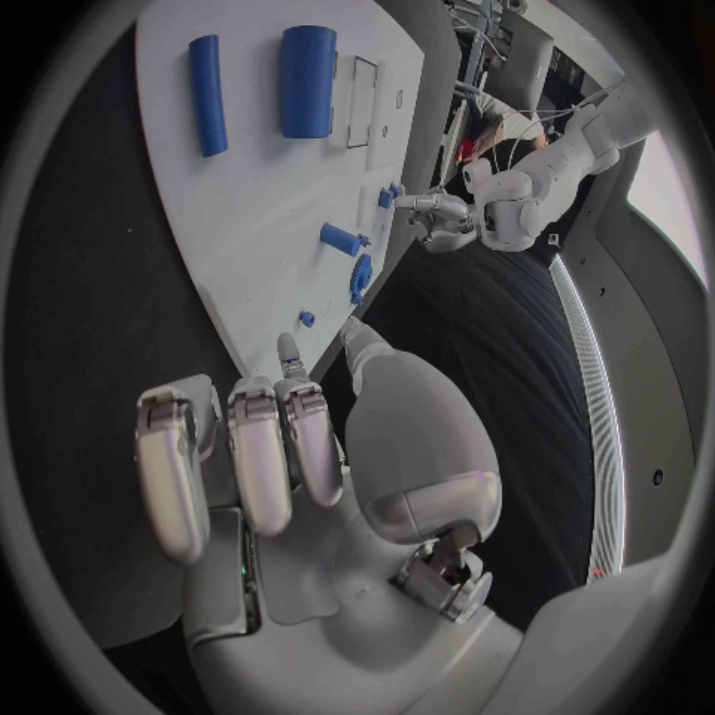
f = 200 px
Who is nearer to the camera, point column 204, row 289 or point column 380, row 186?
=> Point column 204, row 289
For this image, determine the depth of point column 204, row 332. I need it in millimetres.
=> 128 millimetres
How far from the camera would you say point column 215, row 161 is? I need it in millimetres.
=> 76 millimetres
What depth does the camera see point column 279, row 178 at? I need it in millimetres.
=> 121 millimetres
